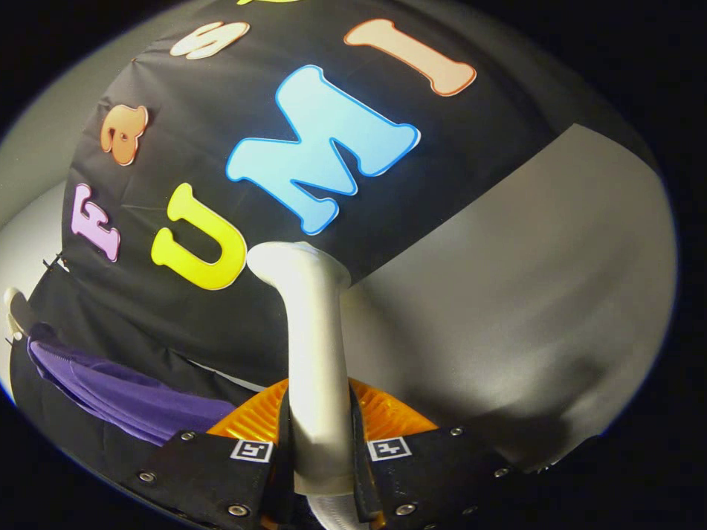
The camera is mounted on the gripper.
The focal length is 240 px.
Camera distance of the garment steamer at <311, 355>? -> Around 11.4 cm.
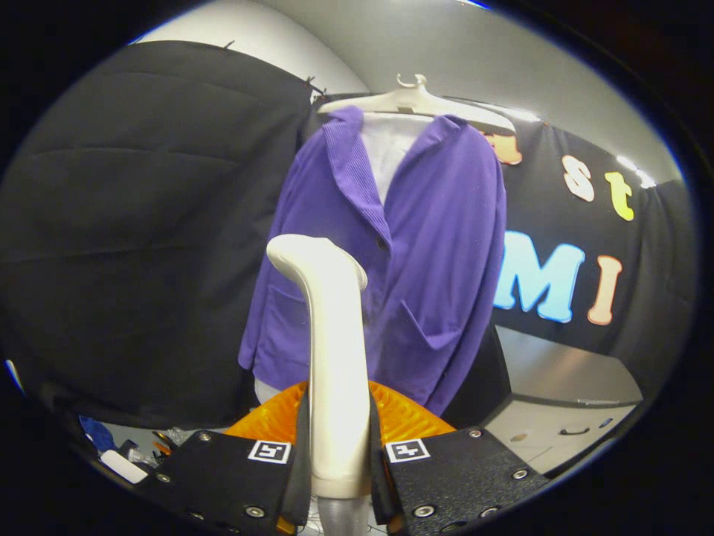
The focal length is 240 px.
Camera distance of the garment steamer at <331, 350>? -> Around 11.6 cm.
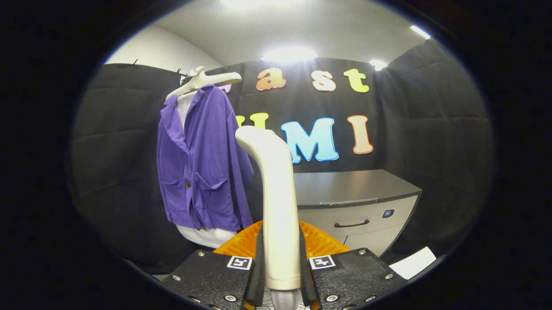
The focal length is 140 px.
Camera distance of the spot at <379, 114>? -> Around 82.1 cm.
